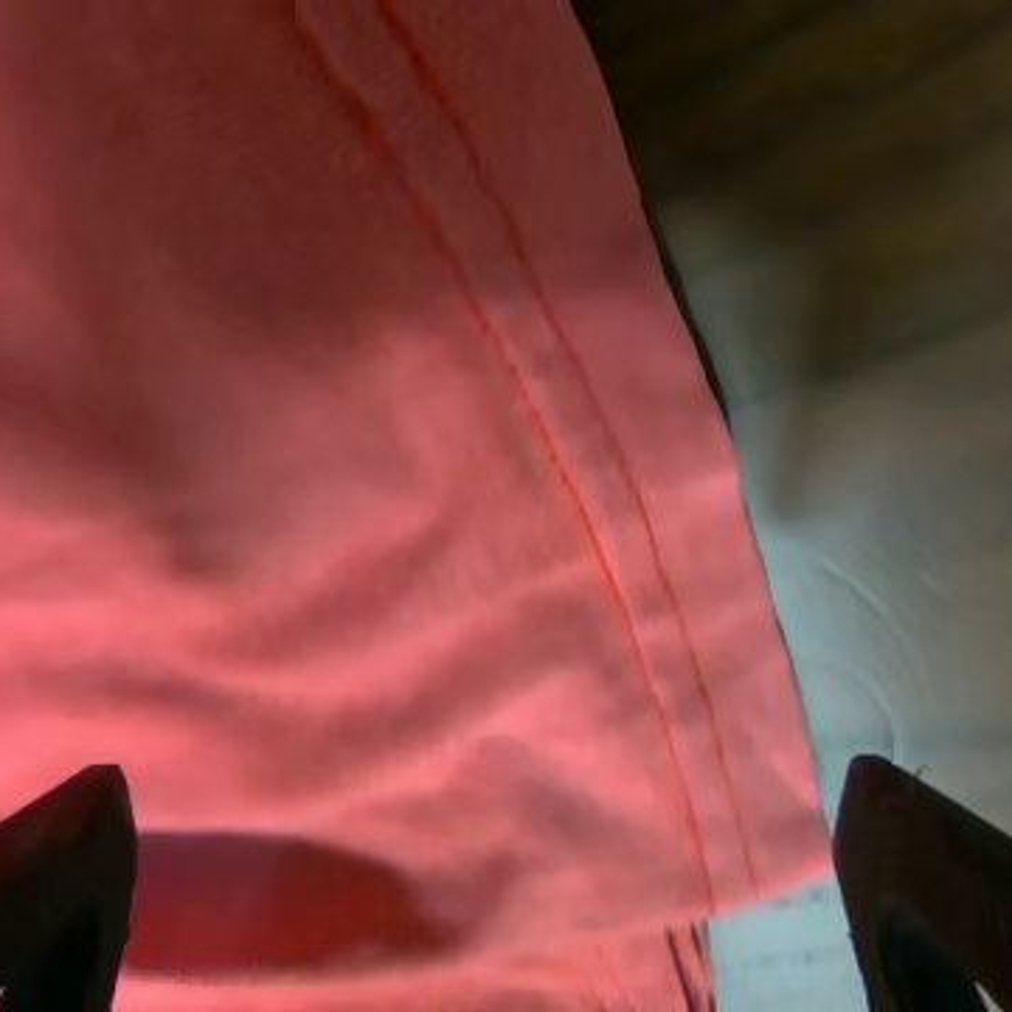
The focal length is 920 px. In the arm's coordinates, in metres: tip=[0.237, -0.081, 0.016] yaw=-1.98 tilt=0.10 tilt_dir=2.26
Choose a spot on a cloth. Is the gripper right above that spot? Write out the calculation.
Cloth: pixel (158, 448)
Going straight down, the gripper lands at: (488, 649)
Error right in the image ≈ -0.041 m
Error up in the image ≈ 0.028 m
Image right, in the arm's axes = (cos(yaw), sin(yaw)) = (cos(-1.98), sin(-1.98)) = (-0.398, -0.917)
Image up, in the arm's axes = (-sin(yaw), cos(yaw)) = (0.917, -0.398)
Move = error right × image right + error up × image up = -0.041 × (-0.398, -0.917) + 0.028 × (0.917, -0.398) = (0.042, 0.026) m
Goal = tip + move = (0.237, -0.081) + (0.042, 0.026) = (0.279, -0.055) m
Length of the move = √(0.042² + 0.026²) = 0.049 m
Lined up (within 0.02 m)? 0.049 ≥ 0.02, so no
